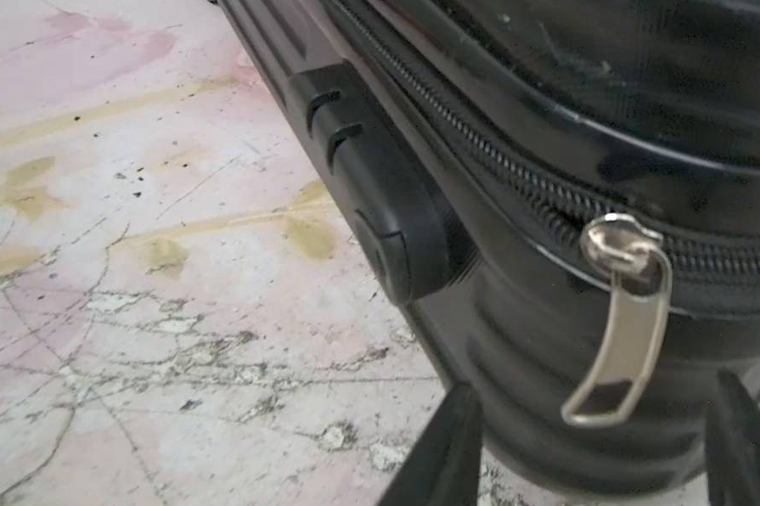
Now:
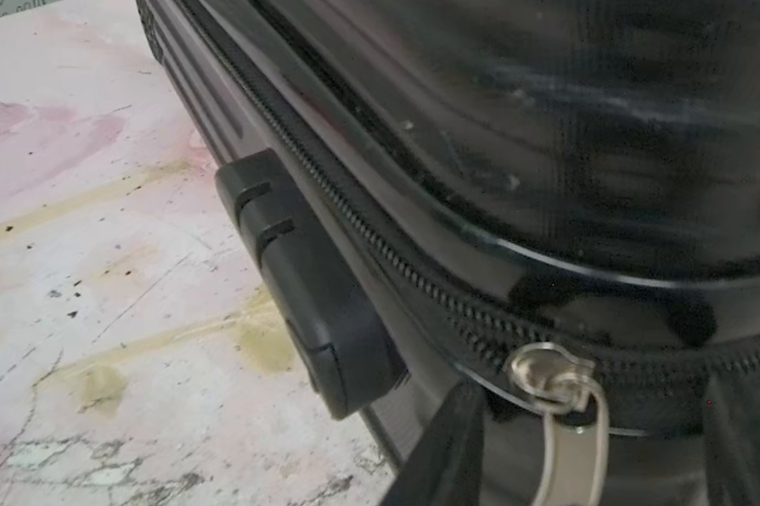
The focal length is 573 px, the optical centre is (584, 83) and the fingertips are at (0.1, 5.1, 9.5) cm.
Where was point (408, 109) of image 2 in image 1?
[506, 3]
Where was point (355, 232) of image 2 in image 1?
[440, 121]
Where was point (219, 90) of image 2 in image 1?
[284, 9]
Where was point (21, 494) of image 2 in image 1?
[100, 332]
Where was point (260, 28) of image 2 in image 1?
out of view
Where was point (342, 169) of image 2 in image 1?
[427, 66]
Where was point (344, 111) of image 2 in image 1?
[436, 11]
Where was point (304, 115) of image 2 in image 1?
[389, 18]
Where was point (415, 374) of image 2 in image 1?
[483, 255]
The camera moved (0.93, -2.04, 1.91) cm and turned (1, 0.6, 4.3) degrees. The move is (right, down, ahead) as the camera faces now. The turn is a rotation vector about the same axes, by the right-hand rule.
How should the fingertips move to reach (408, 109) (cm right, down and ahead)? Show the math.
Same point in image 1: (506, 3)
Lens distortion: small, but non-square pixels can throw off triangulation
Depth by eye ≈ 9.9 cm
Right of the camera = (x − centre x) × depth ÷ focal length = (408 − 584) × 9.9 ÷ 573 = -3.0 cm
Down from the camera = (y − centre y) × depth ÷ focal length = (109 − 83) × 9.9 ÷ 573 = 0.4 cm
From the fingertips = (right, down, depth) − fingertips = (-3.0, 0.4, 9.9) − (0.1, 5.1, 9.5) = (-3.1, -4.7, 0.4) cm
Between the fingers? no
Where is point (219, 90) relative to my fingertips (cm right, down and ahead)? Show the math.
Same point in image 1: (284, 9)
Lens distortion: small, but non-square pixels can throw off triangulation
Depth by eye ≈ 19.9 cm
Right of the camera = (x − centre x) × depth ÷ focal length = (219 − 584) × 19.9 ÷ 573 = -12.7 cm
Down from the camera = (y − centre y) × depth ÷ focal length = (90 − 83) × 19.9 ÷ 573 = 0.2 cm
From the fingertips = (right, down, depth) − fingertips = (-12.7, 0.2, 19.9) − (0.1, 5.1, 9.5) = (-12.8, -4.9, 10.4) cm
Between the fingers? no
